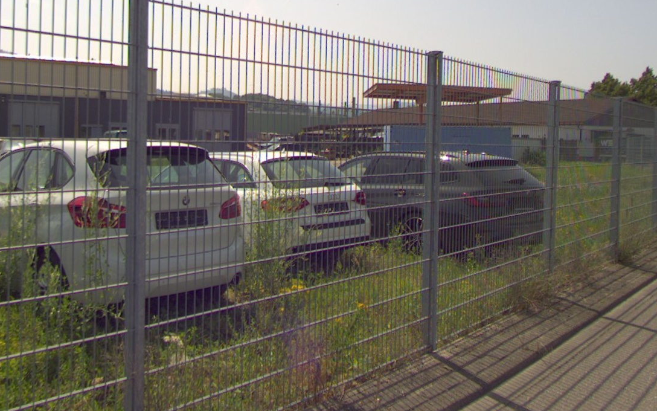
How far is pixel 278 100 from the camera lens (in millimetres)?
3134

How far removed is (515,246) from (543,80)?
243 cm

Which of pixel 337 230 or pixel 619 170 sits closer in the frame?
pixel 337 230

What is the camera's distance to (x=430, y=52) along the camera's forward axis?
4.25 metres

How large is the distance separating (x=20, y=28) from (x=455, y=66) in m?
3.25

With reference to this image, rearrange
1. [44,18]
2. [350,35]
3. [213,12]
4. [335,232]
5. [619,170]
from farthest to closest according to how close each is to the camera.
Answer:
[619,170] > [335,232] > [350,35] > [213,12] > [44,18]

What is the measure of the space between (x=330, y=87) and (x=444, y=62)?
4.30 ft

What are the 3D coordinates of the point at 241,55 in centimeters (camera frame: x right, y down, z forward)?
(-43, -72, 291)

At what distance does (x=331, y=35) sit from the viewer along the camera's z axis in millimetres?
3389

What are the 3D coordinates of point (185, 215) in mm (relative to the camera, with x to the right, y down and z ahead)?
(-1188, 86, 4907)

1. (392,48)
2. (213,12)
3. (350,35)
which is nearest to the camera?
(213,12)

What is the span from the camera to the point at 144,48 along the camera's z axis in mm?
2442

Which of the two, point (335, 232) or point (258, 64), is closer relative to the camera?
point (258, 64)

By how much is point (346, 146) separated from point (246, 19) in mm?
1026

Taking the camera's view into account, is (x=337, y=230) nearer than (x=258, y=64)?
No

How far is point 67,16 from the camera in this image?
2.11 m

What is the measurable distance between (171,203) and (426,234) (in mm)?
4050

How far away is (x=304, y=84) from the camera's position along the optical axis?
130 inches

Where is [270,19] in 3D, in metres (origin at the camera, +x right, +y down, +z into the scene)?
(-0.29, -0.92, 3.01)

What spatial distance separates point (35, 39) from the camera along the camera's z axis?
6.84 feet

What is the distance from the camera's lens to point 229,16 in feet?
9.30

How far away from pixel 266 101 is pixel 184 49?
56 cm

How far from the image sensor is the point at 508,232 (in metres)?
5.65
